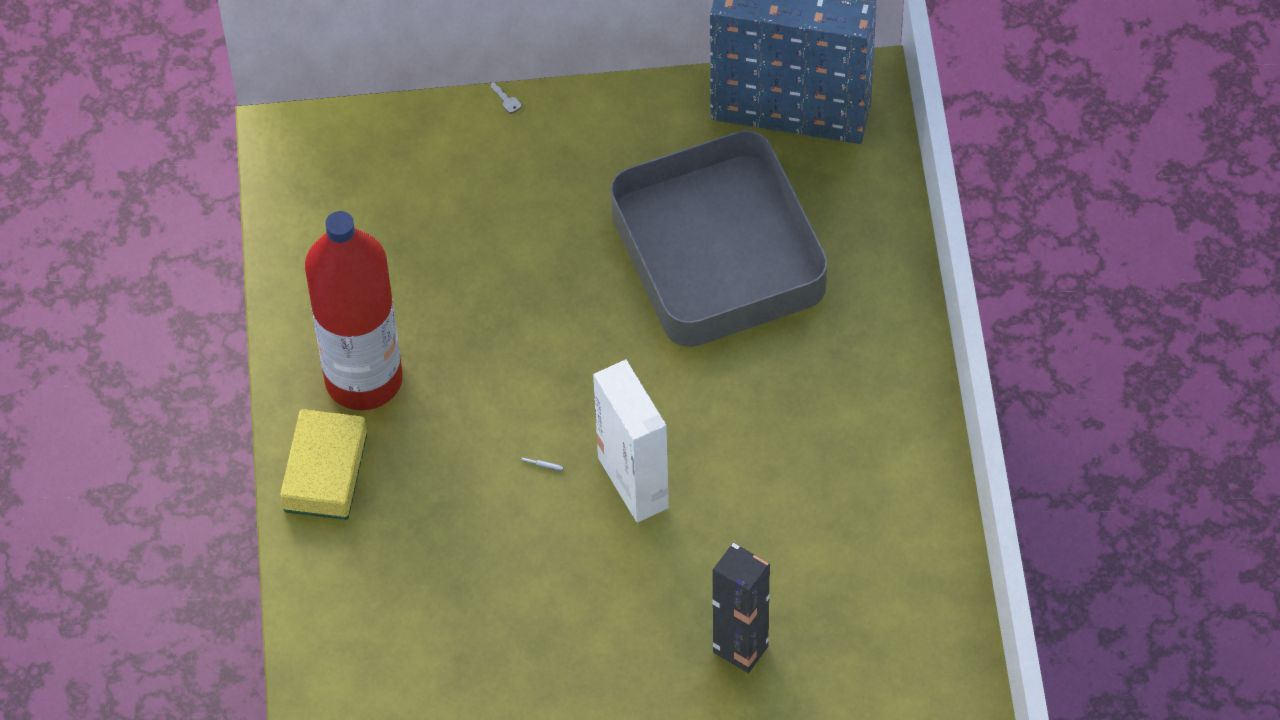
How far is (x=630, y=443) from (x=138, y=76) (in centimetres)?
166.6

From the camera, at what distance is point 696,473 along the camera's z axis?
4222 mm

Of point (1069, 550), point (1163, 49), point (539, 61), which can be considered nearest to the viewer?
point (539, 61)

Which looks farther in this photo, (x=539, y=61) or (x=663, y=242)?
(x=539, y=61)

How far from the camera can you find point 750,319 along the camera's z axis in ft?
14.124

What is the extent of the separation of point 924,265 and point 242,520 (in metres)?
1.171

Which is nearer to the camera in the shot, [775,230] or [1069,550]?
[775,230]

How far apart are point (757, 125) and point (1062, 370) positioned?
0.899 m

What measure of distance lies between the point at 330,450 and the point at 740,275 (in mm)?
516

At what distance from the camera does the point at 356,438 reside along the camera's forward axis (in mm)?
4211

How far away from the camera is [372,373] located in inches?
165.87

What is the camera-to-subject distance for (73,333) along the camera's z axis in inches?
206.91

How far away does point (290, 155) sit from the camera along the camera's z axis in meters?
4.458

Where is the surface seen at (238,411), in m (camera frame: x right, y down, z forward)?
(-0.543, 0.070, 5.184)

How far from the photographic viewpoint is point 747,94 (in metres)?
4.413

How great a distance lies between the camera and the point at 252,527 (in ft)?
16.698

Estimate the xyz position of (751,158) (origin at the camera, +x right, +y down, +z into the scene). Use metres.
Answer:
(0.129, -0.233, 4.439)
